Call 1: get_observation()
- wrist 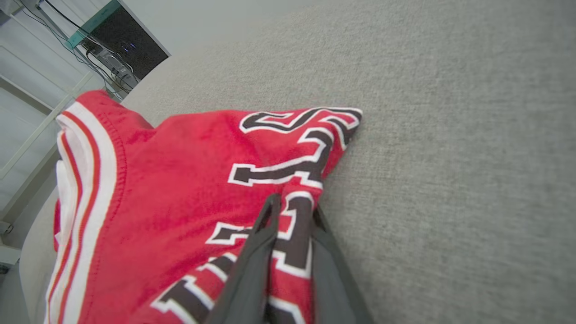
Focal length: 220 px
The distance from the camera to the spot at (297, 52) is 19.8 cm.
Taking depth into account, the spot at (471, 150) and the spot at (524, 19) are 8.0 cm apart.
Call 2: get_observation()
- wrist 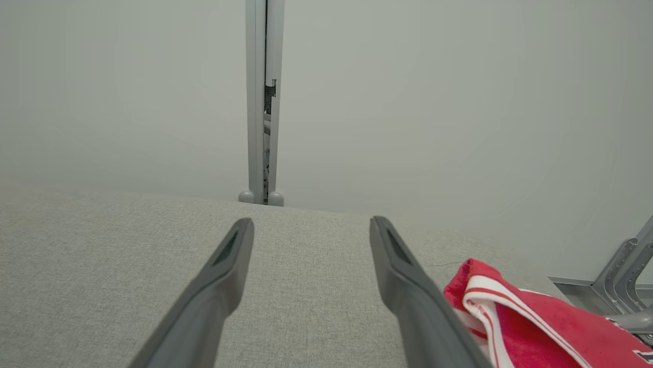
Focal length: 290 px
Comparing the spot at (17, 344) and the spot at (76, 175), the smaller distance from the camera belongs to the spot at (17, 344).
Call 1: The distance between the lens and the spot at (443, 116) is 9.5 cm.
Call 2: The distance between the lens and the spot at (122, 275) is 24.7 cm.
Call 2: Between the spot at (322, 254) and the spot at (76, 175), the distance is 69.7 cm.
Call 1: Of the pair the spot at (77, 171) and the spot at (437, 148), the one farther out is the spot at (77, 171).
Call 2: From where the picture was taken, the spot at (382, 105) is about 63.0 cm away.
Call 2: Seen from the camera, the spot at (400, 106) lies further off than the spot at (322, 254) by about 30.7 cm.
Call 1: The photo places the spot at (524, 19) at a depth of 10.3 cm.
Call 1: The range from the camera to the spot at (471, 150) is 8.2 cm.
